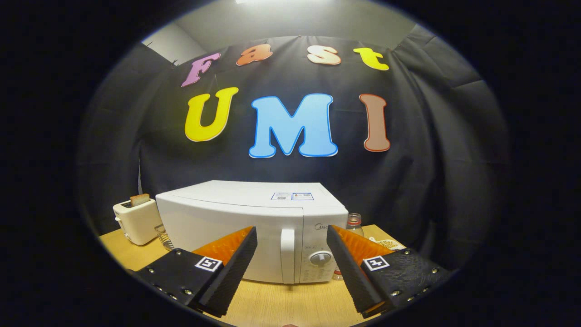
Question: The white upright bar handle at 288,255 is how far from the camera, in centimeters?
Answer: 19.3 cm.

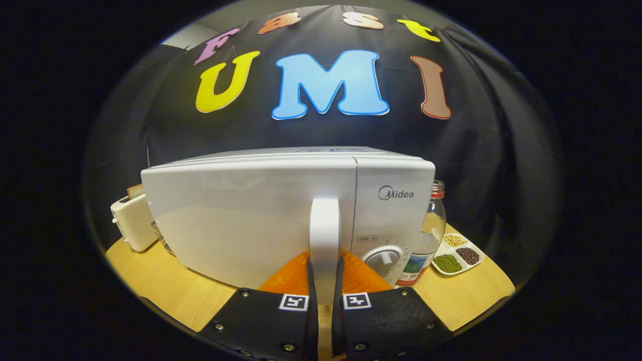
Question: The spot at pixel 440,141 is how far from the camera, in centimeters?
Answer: 40.6 cm.

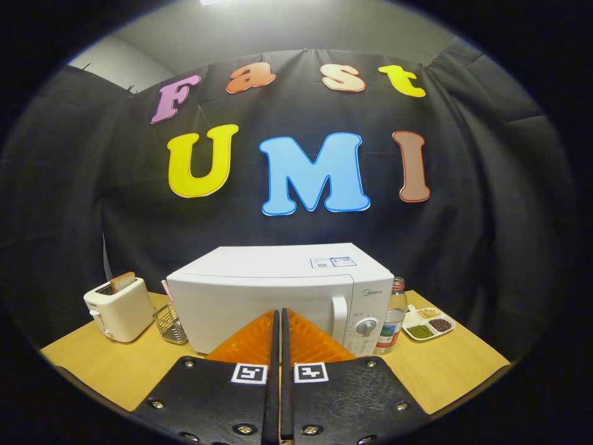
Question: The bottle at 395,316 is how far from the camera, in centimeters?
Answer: 30.6 cm.

